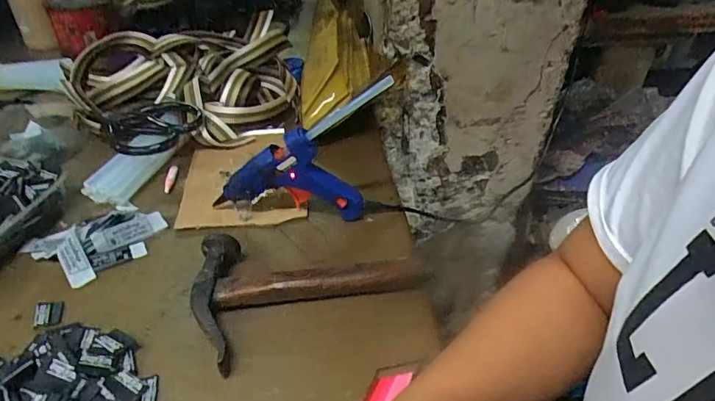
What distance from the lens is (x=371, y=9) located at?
61.6 cm

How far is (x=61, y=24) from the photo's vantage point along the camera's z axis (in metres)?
0.799

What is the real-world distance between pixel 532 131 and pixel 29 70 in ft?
2.302

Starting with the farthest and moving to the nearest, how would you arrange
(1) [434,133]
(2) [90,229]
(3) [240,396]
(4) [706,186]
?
(1) [434,133], (2) [90,229], (3) [240,396], (4) [706,186]

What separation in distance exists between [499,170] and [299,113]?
279 millimetres

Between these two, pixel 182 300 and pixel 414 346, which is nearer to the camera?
pixel 414 346

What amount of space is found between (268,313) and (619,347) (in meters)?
0.254

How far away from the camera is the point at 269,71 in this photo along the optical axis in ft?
2.248

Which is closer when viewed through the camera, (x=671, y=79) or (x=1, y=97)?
(x=1, y=97)

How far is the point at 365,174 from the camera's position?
20.58 inches

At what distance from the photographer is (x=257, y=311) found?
1.230 feet

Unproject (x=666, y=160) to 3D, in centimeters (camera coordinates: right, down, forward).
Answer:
(16.3, -2.1, 24.8)

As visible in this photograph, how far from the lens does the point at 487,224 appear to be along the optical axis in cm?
67.5

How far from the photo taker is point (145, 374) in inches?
12.98

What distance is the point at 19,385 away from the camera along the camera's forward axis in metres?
0.309

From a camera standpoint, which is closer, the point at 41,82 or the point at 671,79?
the point at 41,82

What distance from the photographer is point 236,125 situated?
57.8 cm

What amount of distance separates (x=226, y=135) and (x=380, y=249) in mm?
252

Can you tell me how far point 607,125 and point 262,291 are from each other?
26.16 inches

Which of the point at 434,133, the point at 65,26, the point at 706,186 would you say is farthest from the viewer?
the point at 65,26

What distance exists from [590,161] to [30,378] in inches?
31.21

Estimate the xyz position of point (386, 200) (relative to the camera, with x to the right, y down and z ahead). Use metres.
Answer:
(0.030, 0.000, 0.486)

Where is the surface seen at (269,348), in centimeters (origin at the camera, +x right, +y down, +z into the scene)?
(-6.5, 11.0, 34.8)
